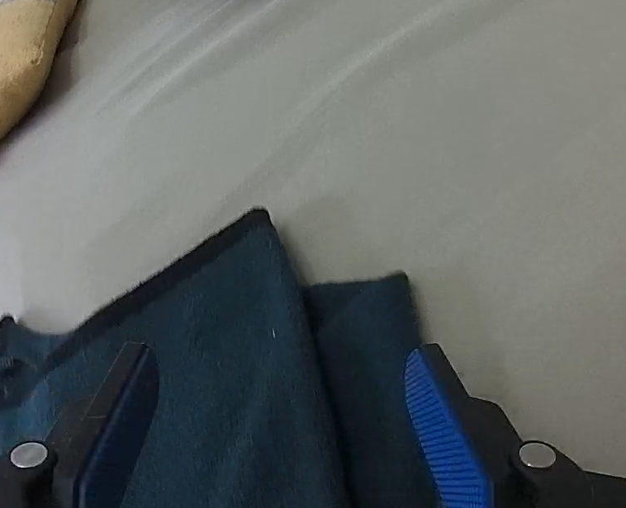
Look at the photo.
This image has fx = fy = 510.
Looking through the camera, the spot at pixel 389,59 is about 8.4 inches away.
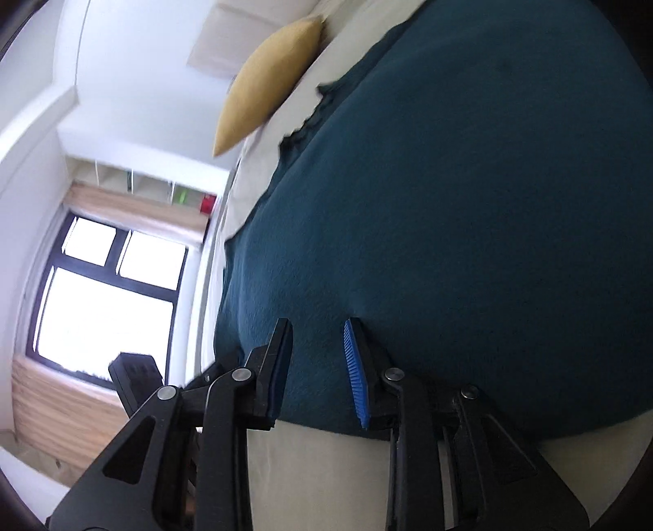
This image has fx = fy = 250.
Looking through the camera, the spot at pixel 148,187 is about 80.8 inches away.
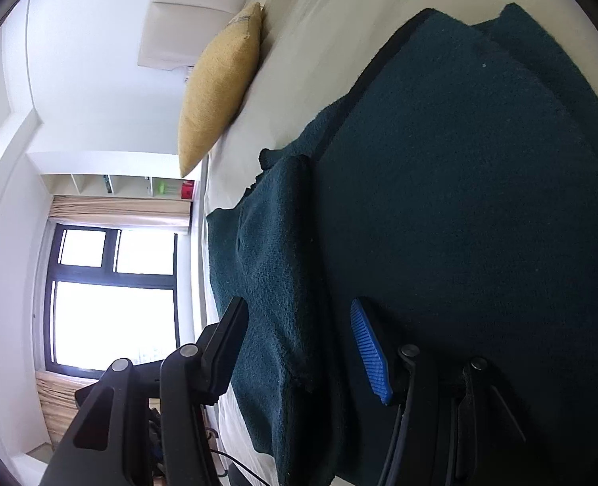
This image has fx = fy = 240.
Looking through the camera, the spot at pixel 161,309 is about 85.2 inches away.
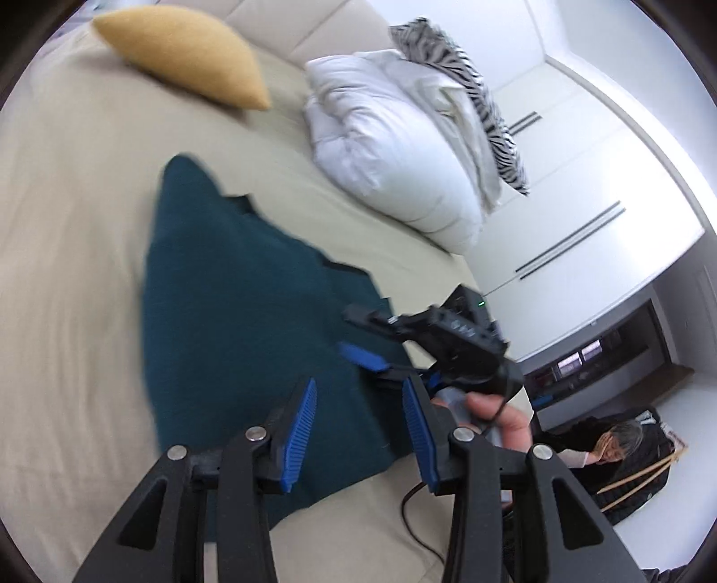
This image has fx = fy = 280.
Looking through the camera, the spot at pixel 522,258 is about 60.6 inches away.
